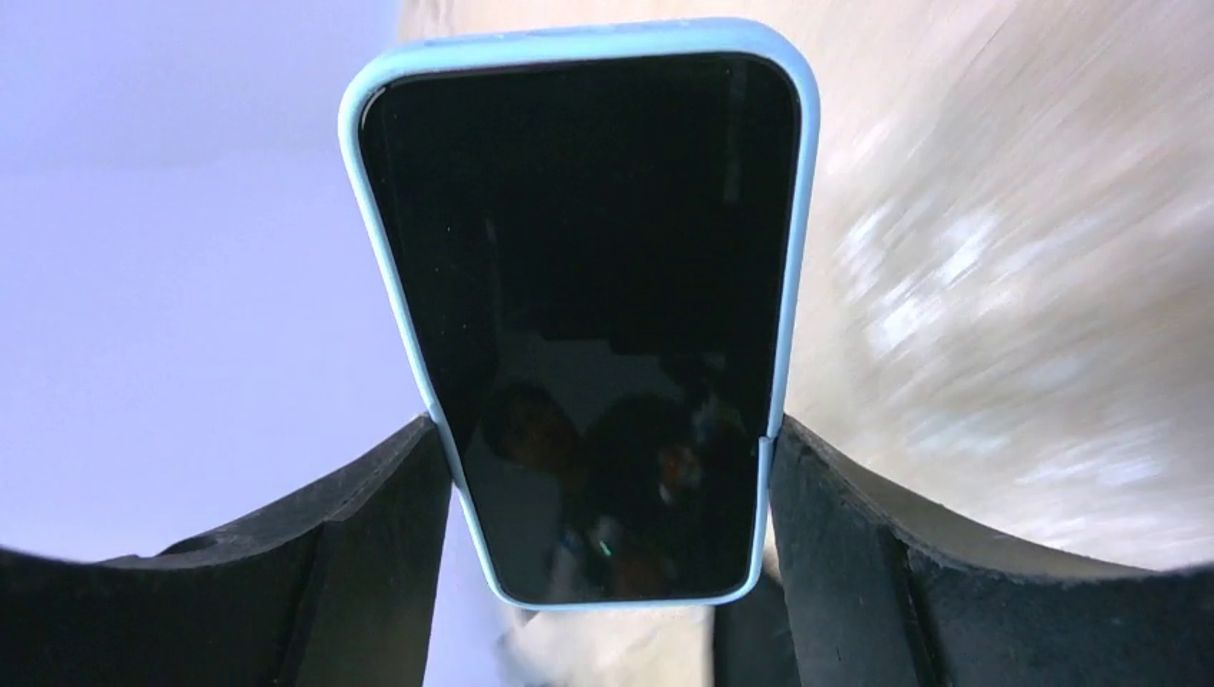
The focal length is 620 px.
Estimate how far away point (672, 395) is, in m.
0.125
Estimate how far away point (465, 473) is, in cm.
13.9
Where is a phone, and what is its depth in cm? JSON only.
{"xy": [579, 161], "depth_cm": 9.8}
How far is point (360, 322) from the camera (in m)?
0.852
